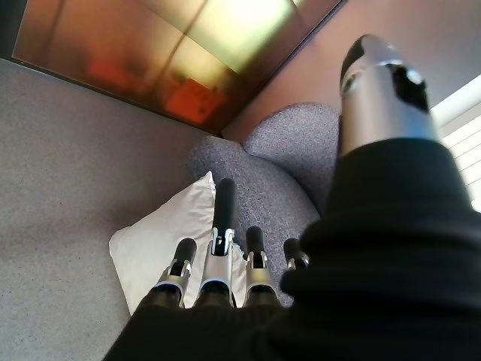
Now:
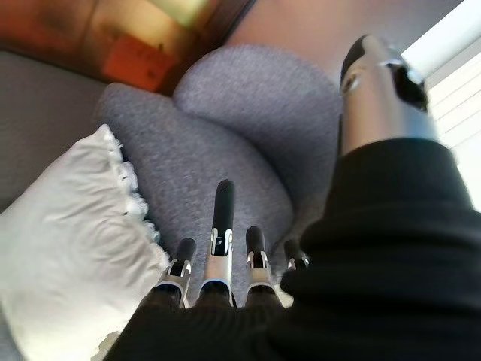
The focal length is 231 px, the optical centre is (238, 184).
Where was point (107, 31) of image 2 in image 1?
[175, 77]
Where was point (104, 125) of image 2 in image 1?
[210, 172]
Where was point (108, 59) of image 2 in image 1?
[172, 98]
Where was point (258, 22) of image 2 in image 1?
[297, 71]
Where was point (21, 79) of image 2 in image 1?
[112, 117]
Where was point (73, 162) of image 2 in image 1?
[193, 199]
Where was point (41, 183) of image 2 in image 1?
[169, 212]
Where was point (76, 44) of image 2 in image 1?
[151, 87]
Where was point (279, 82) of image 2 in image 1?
[323, 131]
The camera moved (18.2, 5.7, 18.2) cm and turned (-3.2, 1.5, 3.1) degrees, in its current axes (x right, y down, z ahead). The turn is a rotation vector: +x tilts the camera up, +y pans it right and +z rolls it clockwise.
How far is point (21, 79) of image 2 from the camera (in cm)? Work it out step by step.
In image 1: (112, 117)
Lens distortion: small
Without the rotation = (112, 117) rotated by (3.2, -1.5, -3.1) degrees = (98, 109)
Shift in x = 98 - 21 = 77 px
Pixels from centre = 98 - 238 = -140 px
Depth = (focal length * move right - pixels from centre * move ahead) / shift = (231 * 18.2 - (-140) * 18.2) / 77 = (4204.2 - (-2548)) / 77 = 6752.2 / 77 = 87.7 cm
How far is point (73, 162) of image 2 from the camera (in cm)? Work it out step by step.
In image 1: (193, 199)
Lens distortion: small
Without the rotation = (193, 199) rotated by (3.2, -1.5, -3.1) degrees = (187, 189)
Shift in x = 187 - 73 = 114 px
Pixels from centre = 187 - 238 = -51 px
Depth = (focal length * move right - pixels from centre * move ahead) / shift = (231 * 18.2 - (-51) * 18.2) / 114 = (4204.2 - (-928.2)) / 114 = 5132.4 / 114 = 45.0 cm
